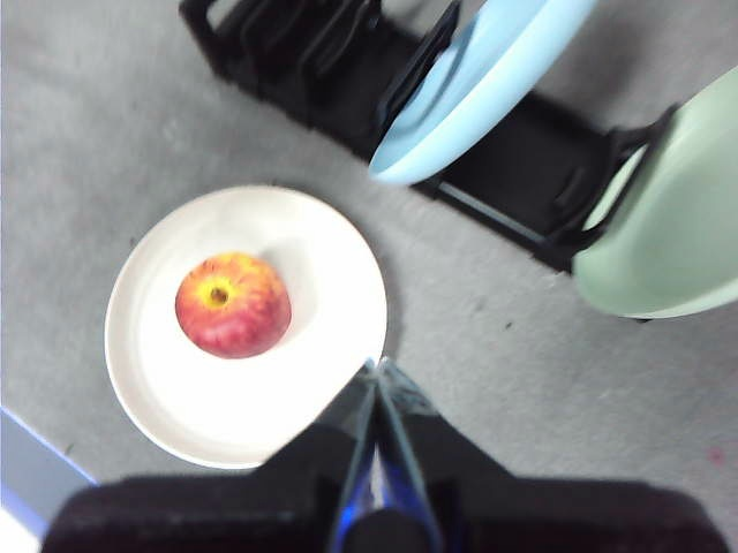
[request] Of the point at (140, 57) and the point at (519, 303), is the latter farther from the camera?
A. Yes
B. No
[reply] B. No
[request] How far away does the point at (268, 114) sit from the point where this was shot?
A. 43.6 centimetres
B. 92.5 centimetres
[reply] A. 43.6 centimetres
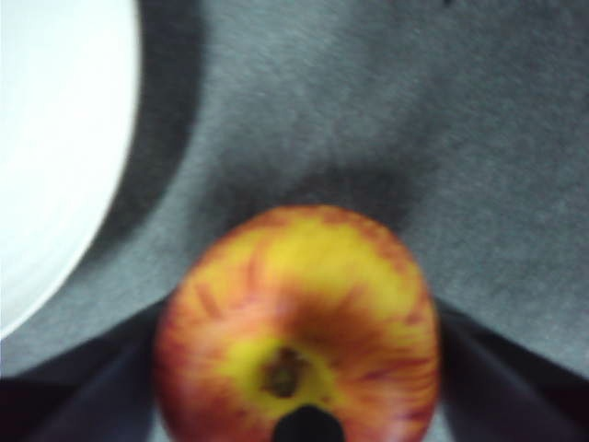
[request] Of the point at (390, 274) and the point at (502, 141), is the latter farther from the camera?
A. No
B. Yes
[reply] B. Yes
[request] How far away does the point at (189, 141) sit from the point where this was shot?
A. 13.9 centimetres
B. 6.9 centimetres
[reply] A. 13.9 centimetres
